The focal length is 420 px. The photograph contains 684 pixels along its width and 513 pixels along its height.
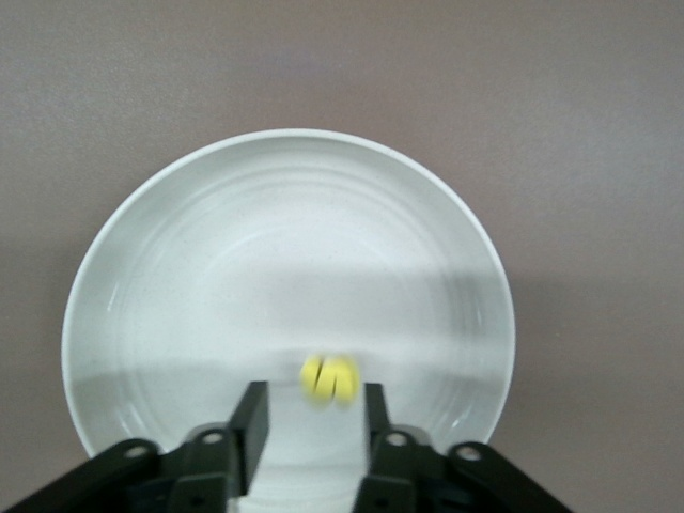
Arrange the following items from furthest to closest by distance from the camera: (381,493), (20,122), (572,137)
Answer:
(572,137)
(20,122)
(381,493)

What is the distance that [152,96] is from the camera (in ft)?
0.601

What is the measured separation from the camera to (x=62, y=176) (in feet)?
0.601

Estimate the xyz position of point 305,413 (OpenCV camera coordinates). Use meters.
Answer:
(-0.020, 0.077, 0.206)

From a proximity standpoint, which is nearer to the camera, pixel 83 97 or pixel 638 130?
pixel 83 97

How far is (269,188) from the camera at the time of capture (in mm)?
186

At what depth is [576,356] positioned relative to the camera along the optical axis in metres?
0.223

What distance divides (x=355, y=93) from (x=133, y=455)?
166 mm

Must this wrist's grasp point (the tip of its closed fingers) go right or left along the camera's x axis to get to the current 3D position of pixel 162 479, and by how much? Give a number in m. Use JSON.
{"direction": "left", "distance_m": 0.037}

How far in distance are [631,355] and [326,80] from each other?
218mm

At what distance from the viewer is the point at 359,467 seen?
0.694 ft

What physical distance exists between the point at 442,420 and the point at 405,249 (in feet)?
0.290

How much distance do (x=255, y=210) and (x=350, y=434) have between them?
0.399 feet

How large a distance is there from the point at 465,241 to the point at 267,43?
0.126 metres

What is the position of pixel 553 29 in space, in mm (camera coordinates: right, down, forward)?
(102, -112, 200)

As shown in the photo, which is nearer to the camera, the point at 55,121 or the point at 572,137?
the point at 55,121

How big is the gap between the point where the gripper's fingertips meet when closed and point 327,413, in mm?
47

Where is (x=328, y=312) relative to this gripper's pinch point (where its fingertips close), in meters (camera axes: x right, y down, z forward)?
(0.003, -0.033, 0.036)

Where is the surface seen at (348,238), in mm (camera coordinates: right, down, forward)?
(2, -9, 196)

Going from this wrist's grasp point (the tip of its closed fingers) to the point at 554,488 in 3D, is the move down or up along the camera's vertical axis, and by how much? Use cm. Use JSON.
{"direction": "down", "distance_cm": 7.0}

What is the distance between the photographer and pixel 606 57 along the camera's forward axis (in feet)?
0.671

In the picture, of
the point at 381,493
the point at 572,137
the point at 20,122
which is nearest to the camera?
the point at 381,493

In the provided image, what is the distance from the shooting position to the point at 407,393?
0.687 feet

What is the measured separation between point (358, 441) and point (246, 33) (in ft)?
0.668

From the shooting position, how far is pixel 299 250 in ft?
0.637

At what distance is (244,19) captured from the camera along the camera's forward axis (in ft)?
0.601
